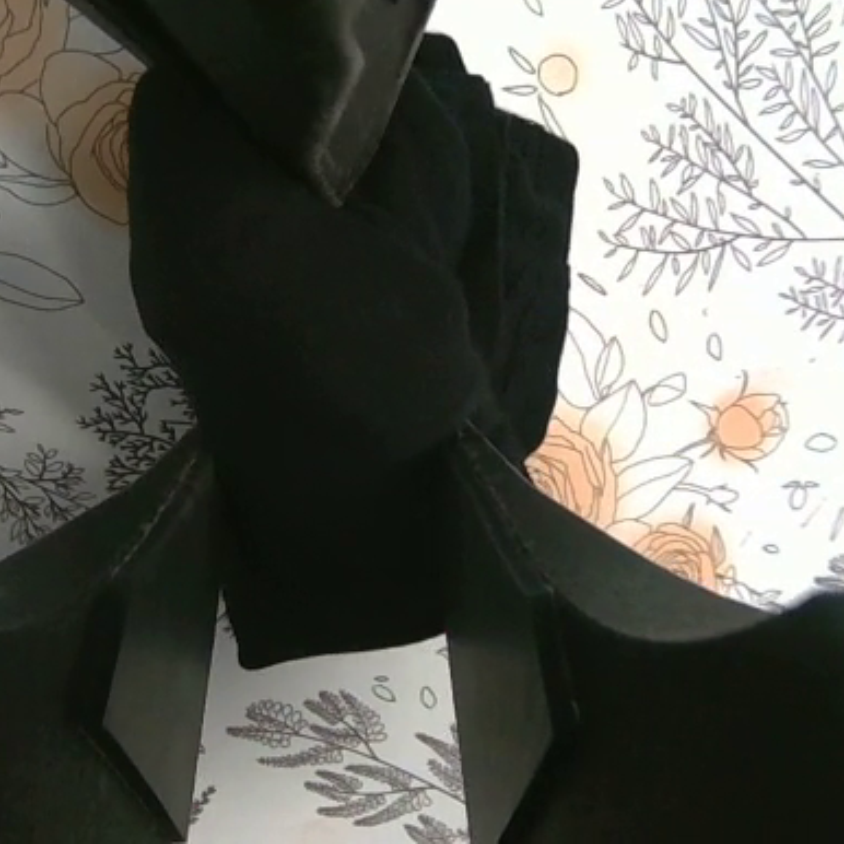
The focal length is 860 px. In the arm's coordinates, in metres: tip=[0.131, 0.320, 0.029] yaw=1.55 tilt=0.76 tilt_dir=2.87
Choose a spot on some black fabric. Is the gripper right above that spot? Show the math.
Black fabric: at (335, 340)
Where the gripper would land: (331, 439)
Error right in the image ≈ -0.005 m
Error up in the image ≈ 0.022 m
Image right, in the arm's axes = (cos(yaw), sin(yaw)) = (cos(1.55), sin(1.55)) = (0.021, 1.000)
Image up, in the arm's axes = (-sin(yaw), cos(yaw)) = (-1.000, 0.021)
Move = error right × image right + error up × image up = -0.005 × (0.021, 1.000) + 0.022 × (-1.000, 0.021) = (-0.022, -0.005) m
Target = tip + move = (0.131, 0.320) + (-0.022, -0.005) = (0.109, 0.315) m
Distance to move = √((-0.022)² + (-0.005)²) = 0.023 m
Lined up (within 0.02 m)? 0.023 ≥ 0.02, so no
